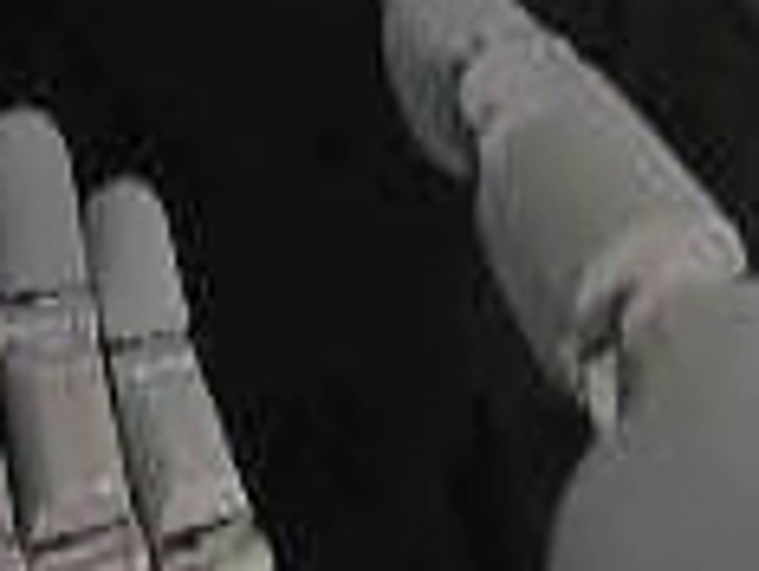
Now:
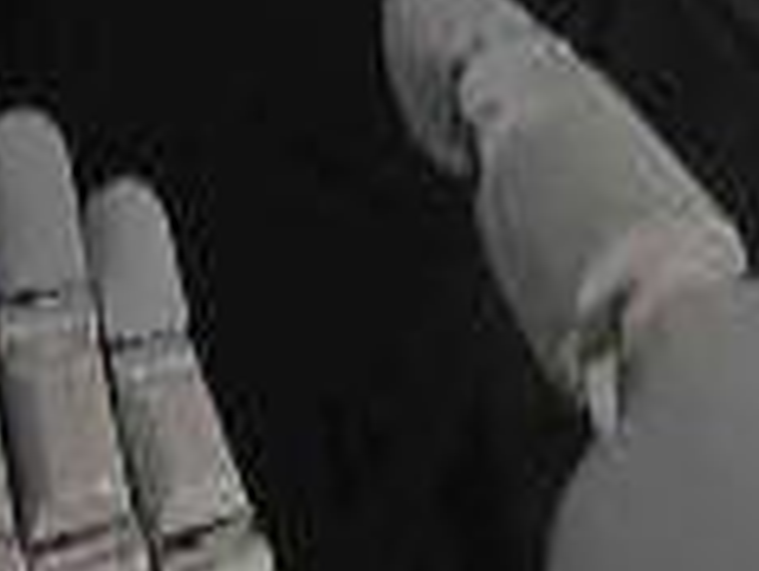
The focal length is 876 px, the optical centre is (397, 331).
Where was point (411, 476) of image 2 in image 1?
[417, 473]
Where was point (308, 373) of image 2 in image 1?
[314, 369]
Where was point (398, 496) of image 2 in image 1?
[404, 492]
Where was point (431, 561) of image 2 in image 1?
[436, 557]
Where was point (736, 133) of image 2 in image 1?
[741, 131]
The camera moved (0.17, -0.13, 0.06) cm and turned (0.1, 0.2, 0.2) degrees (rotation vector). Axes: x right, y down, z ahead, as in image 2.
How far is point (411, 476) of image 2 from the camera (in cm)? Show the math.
Same point in image 1: (417, 473)
Lens distortion: too large to triangulate
Estimated depth ~ 62.0 cm
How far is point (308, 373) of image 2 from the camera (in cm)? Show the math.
Same point in image 1: (314, 369)
Lens distortion: too large to triangulate
Estimated depth ~ 60.8 cm
